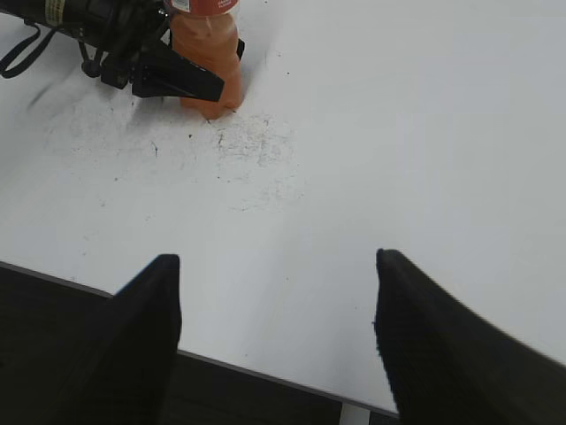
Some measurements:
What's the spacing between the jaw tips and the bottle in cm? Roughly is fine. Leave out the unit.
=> 26
